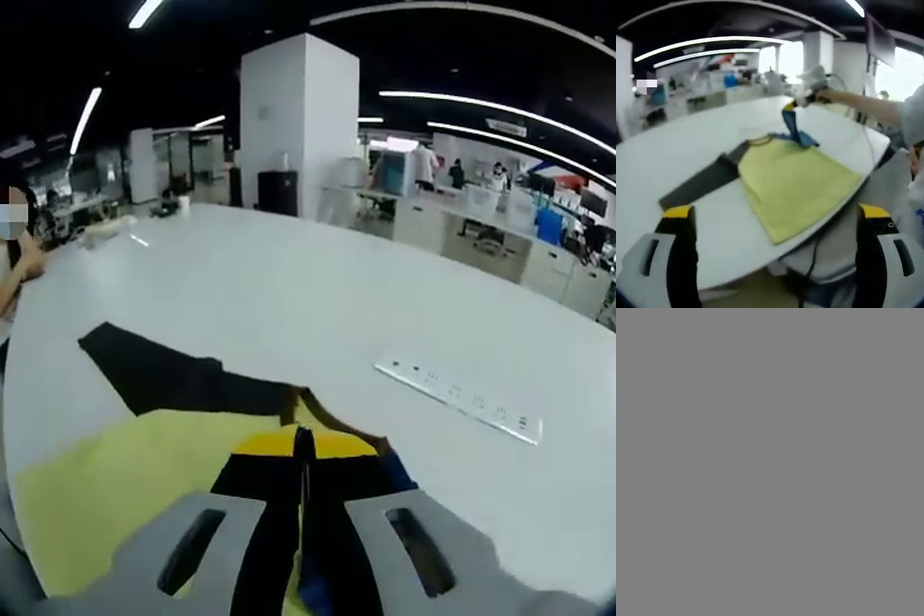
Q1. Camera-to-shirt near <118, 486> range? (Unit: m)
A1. 0.20 meters

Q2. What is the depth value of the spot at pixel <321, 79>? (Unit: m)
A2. 2.09 meters

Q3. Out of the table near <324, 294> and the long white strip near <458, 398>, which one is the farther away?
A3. the table

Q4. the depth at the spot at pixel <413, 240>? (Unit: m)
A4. 2.13 meters

